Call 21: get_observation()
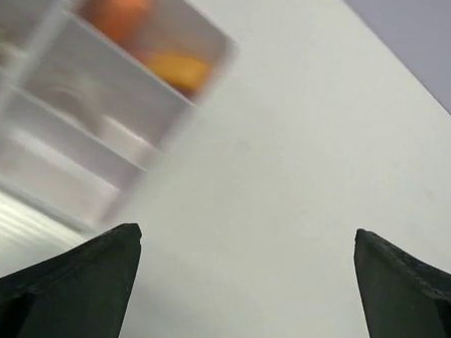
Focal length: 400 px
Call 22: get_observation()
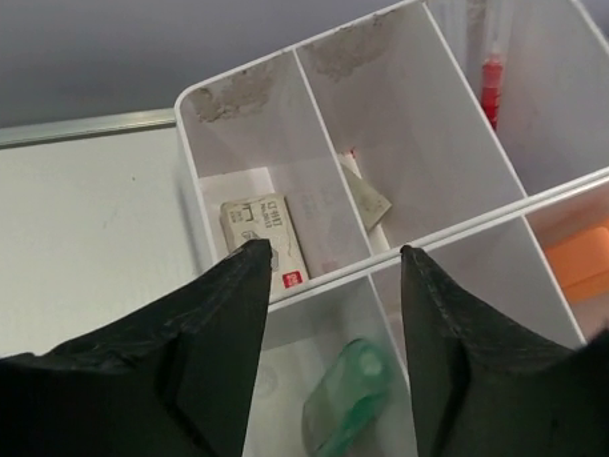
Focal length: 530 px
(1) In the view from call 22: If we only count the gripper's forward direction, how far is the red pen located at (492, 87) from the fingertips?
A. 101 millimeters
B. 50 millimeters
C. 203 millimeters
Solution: A
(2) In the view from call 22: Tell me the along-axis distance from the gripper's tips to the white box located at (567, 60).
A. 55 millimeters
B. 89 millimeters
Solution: B
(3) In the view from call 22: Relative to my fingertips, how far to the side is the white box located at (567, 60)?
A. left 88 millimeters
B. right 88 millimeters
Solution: B
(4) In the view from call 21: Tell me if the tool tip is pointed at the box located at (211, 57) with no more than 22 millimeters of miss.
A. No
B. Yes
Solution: A
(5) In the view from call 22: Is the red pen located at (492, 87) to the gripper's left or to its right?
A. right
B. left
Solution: A
